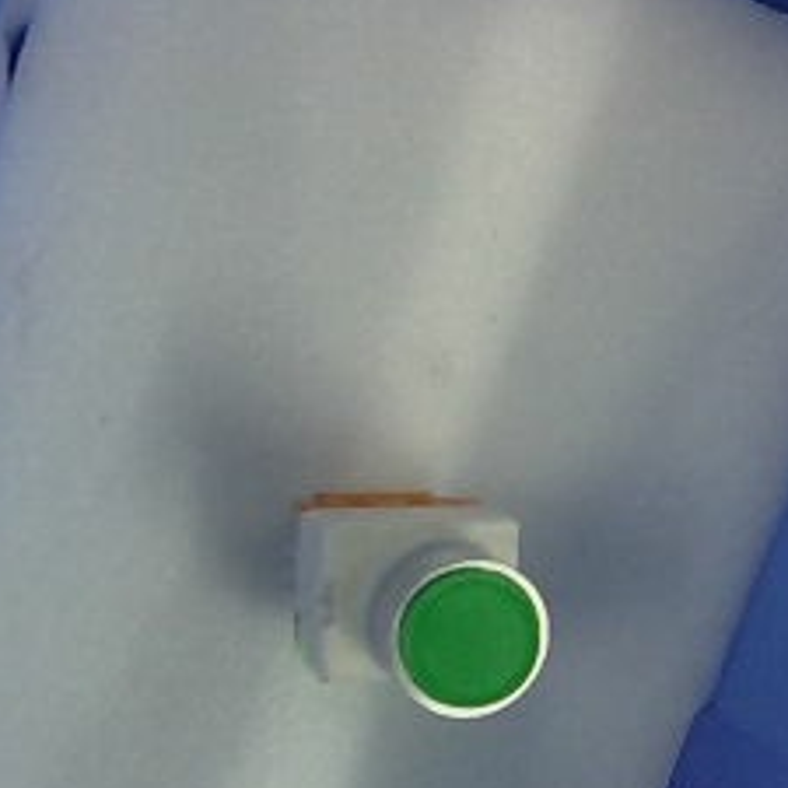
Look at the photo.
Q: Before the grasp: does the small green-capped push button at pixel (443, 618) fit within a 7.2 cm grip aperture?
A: Yes
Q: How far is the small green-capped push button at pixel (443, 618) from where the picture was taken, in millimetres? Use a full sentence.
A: The z-distance from the camera to the small green-capped push button at pixel (443, 618) is 330 mm.
